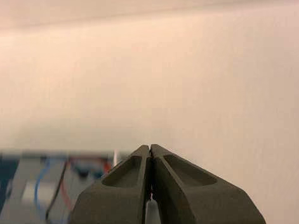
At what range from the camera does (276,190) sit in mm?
362

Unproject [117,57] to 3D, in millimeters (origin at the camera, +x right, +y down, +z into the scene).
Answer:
(-70, -118, 578)

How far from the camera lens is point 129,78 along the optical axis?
537 millimetres

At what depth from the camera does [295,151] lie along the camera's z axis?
1.258 ft

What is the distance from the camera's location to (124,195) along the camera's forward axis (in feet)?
0.268

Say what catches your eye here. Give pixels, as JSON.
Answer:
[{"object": "black wire", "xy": [56, 193]}]

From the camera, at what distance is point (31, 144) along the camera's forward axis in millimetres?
517

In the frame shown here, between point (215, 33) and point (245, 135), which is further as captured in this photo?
point (215, 33)

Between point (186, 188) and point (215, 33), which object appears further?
point (215, 33)

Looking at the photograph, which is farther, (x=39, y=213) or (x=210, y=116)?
(x=210, y=116)

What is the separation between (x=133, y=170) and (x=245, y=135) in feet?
1.132

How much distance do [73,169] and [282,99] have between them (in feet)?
1.089

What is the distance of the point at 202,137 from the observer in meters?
0.430

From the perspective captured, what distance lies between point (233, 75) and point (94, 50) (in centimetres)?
31.2

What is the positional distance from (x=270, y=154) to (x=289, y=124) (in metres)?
0.057

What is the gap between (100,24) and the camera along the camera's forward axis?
0.652 m

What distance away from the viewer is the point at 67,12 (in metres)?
0.650

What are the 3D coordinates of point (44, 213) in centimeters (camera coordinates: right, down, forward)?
(-13.5, 13.2, 34.2)
